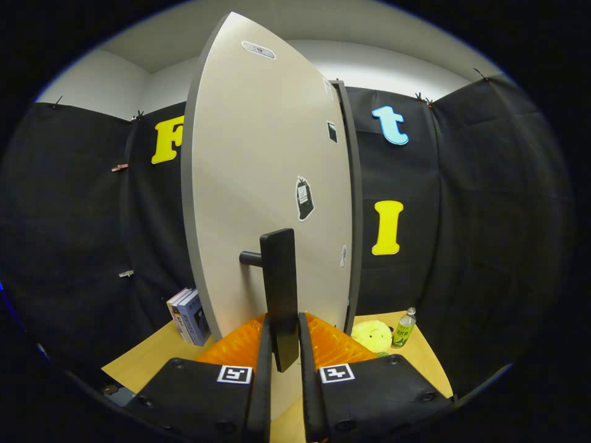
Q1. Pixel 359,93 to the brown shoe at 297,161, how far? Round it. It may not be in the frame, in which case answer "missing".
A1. missing

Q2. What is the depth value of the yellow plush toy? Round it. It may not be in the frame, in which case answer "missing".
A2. ~55 centimetres

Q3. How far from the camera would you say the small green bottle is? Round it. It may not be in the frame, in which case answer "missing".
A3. ~51 centimetres

